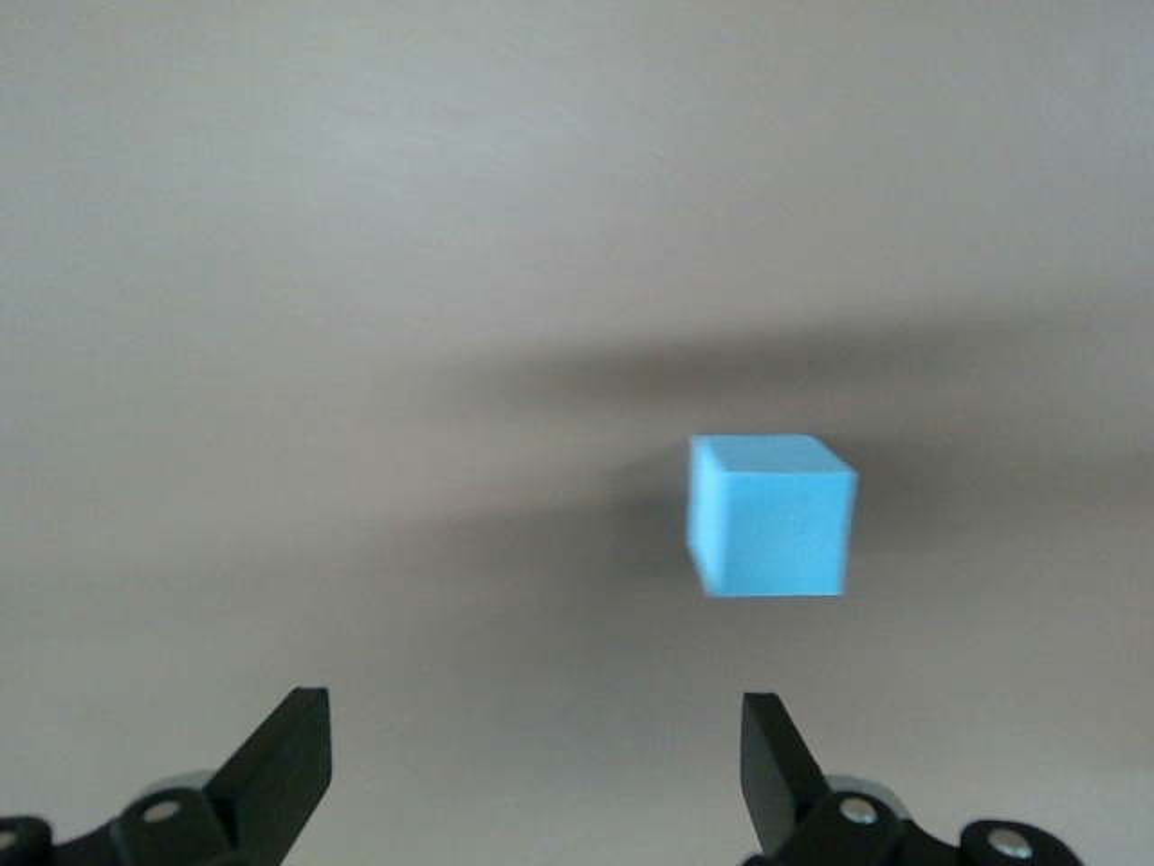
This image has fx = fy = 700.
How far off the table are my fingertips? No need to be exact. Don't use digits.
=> Eighteen centimetres.
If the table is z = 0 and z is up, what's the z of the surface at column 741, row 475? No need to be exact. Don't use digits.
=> Seven centimetres.
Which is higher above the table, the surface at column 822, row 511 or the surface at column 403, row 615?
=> The surface at column 822, row 511.
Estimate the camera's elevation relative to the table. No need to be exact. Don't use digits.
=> Thirty-two centimetres.
